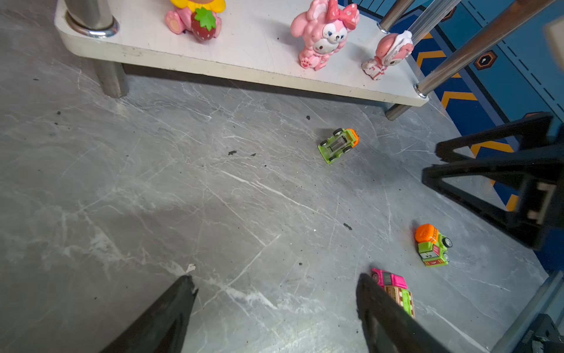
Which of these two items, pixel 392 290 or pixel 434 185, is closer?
pixel 434 185

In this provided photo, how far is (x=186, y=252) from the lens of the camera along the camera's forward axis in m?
0.173

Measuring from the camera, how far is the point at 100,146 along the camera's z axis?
0.178 meters

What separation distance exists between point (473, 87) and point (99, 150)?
0.867m

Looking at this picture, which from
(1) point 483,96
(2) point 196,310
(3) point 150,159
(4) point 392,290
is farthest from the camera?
(1) point 483,96

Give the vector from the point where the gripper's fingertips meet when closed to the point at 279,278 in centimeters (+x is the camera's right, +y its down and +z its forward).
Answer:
(0.6, 4.7, 10.2)

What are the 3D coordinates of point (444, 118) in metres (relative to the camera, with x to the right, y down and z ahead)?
(0.463, -0.137, 0.539)

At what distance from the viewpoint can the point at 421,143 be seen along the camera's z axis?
42.8 cm

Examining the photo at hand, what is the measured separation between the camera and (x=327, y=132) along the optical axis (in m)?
0.315

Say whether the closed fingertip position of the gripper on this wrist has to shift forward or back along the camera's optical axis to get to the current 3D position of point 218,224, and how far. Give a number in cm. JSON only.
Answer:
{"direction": "forward", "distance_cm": 9.9}

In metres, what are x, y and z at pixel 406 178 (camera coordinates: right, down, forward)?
(0.236, 0.010, 0.354)

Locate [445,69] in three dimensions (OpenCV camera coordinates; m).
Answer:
(0.278, -0.157, 0.321)

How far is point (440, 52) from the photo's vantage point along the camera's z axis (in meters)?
0.644

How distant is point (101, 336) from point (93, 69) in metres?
0.224

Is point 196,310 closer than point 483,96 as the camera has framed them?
Yes

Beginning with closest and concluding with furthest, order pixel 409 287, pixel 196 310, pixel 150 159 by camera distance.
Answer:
pixel 196 310
pixel 150 159
pixel 409 287

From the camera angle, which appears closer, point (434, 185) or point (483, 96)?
point (434, 185)

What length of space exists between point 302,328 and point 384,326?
0.143m

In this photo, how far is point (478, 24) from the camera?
0.563m

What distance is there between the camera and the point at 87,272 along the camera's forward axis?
0.144m

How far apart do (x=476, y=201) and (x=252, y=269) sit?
0.201m

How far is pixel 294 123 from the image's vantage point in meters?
0.291

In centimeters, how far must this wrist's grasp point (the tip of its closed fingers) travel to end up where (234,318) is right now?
10.5

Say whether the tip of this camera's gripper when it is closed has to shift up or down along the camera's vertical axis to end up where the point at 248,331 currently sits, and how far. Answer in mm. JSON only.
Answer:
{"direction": "down", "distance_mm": 76}

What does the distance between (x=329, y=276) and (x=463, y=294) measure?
24.5 cm

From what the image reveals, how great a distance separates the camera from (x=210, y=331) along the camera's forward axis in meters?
0.159

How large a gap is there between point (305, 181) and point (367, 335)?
0.179m
